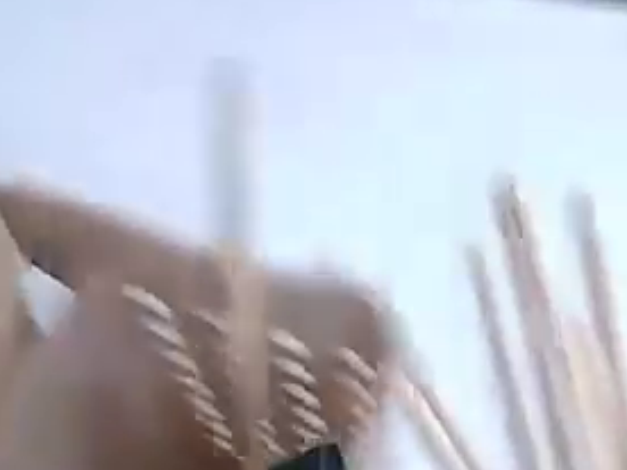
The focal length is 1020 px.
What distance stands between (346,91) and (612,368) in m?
0.155

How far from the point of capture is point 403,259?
370mm

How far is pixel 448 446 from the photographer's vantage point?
33.1 centimetres

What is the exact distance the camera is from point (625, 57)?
40.6cm

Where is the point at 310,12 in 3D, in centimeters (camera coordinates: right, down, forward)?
(-0.1, -9.3, 43.8)

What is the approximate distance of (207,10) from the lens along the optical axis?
0.445 meters

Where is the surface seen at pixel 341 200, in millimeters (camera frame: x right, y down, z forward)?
(11, -13, 386)

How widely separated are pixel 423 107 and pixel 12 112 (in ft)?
0.536

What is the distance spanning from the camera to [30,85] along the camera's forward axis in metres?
0.431

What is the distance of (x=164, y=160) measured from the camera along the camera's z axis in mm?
405

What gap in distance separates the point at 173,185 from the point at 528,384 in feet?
0.509

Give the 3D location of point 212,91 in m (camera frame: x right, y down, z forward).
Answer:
(-0.040, -0.057, 0.421)

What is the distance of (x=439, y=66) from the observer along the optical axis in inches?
16.33

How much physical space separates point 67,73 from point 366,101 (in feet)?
0.404

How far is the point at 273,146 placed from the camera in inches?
15.87

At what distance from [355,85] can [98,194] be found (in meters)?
0.109

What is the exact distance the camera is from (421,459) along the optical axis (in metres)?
0.330

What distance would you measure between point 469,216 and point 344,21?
0.358 ft
